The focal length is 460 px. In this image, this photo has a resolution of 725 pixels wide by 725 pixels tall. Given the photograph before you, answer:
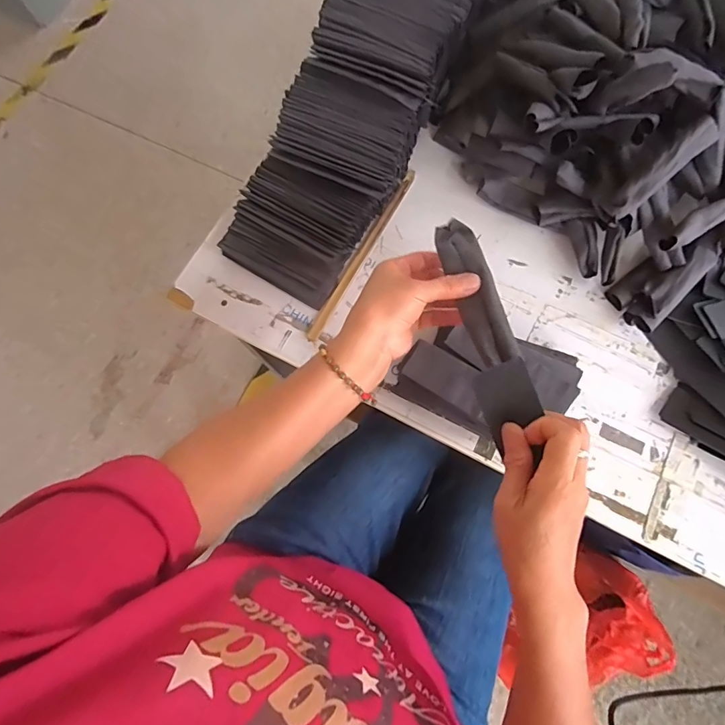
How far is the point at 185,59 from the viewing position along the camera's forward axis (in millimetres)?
1844

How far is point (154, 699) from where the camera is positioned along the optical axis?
0.233 metres

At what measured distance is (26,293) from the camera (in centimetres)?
151.2

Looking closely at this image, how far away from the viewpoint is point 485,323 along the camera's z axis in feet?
1.324

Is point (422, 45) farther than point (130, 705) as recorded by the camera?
Yes

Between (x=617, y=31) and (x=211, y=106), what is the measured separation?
169.5cm

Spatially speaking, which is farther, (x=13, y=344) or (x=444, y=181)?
(x=13, y=344)

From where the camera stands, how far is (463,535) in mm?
563

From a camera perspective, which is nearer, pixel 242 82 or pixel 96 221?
pixel 96 221

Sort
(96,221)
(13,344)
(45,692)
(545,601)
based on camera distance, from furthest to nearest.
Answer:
1. (96,221)
2. (13,344)
3. (545,601)
4. (45,692)

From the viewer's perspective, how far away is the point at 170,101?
1788 millimetres

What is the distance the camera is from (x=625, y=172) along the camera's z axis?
19.61 inches

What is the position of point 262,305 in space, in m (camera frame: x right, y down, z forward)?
(-0.124, -0.073, 0.578)

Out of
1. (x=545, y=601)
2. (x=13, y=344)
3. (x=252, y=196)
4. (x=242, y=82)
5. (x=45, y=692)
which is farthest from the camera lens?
(x=242, y=82)

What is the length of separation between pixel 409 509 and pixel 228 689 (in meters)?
0.403

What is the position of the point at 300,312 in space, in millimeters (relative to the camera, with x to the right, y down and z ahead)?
(-75, -64, 573)

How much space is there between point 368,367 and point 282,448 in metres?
0.097

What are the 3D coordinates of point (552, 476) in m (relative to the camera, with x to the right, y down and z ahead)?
(0.133, 0.078, 0.315)

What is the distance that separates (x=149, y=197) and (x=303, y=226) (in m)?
1.226

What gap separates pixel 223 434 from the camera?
385 millimetres

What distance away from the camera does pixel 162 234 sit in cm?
156.6

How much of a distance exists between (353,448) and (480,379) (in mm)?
307

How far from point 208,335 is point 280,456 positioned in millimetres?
1091
